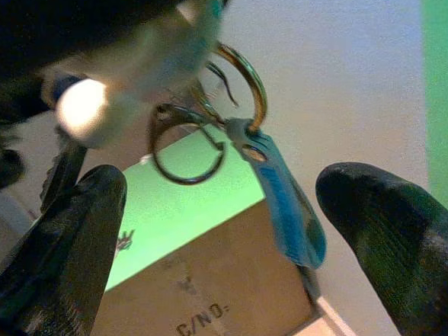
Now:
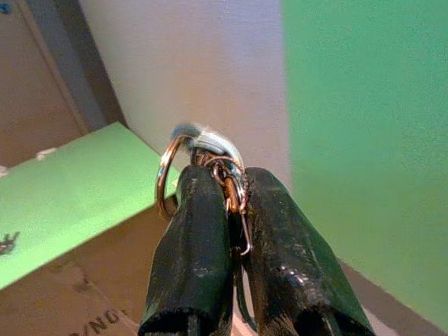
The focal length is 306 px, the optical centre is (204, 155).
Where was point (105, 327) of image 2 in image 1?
[210, 320]
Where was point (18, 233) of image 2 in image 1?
[133, 231]
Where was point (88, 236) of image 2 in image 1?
[194, 235]
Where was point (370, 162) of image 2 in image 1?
out of view
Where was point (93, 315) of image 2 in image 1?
[197, 309]
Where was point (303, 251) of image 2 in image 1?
on the gripper
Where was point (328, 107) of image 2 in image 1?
out of view
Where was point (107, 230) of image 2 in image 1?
[210, 229]
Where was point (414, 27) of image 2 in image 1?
out of view
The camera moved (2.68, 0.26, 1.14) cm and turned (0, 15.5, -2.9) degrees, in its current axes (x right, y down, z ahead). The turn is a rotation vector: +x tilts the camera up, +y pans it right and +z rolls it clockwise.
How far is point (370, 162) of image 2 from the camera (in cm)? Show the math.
In image 1: out of view, so can't triangulate
Depth by eye ≈ 18.3 cm
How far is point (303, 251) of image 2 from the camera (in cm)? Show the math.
In image 1: it moves with the camera, so can't triangulate
Depth by eye ≈ 6.2 cm
